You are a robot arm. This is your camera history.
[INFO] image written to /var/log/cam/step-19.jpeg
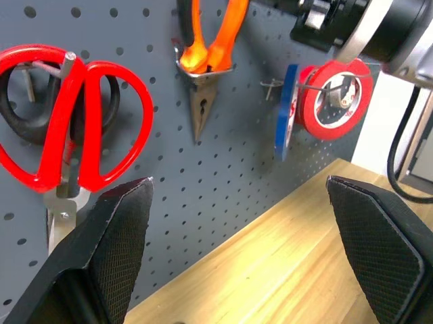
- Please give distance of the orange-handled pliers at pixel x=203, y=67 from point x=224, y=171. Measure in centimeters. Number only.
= 14.7
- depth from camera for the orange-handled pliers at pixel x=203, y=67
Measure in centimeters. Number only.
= 22.2
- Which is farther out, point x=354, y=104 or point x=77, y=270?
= point x=354, y=104
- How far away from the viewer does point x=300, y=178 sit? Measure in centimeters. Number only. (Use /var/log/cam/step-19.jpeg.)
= 50.9
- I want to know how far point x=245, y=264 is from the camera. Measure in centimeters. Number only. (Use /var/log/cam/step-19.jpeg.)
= 36.8
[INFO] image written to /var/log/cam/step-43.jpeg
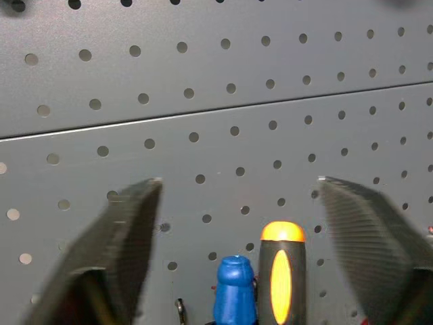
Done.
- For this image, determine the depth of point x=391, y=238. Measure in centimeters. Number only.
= 6.6
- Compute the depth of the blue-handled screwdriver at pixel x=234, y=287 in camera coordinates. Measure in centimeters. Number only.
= 15.0
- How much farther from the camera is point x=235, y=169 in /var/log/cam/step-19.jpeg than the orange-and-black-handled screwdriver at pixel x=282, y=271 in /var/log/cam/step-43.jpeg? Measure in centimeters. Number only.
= 21.5
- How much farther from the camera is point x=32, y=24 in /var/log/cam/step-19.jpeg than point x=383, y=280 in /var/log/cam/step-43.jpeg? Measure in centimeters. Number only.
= 8.4
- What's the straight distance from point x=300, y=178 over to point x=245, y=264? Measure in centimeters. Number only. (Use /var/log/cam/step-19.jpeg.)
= 21.7
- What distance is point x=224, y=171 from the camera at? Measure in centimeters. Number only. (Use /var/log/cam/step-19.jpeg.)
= 33.6
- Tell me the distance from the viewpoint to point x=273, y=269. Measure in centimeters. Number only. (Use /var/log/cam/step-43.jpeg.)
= 13.7
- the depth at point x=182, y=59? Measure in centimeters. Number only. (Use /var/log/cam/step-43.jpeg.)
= 17.5
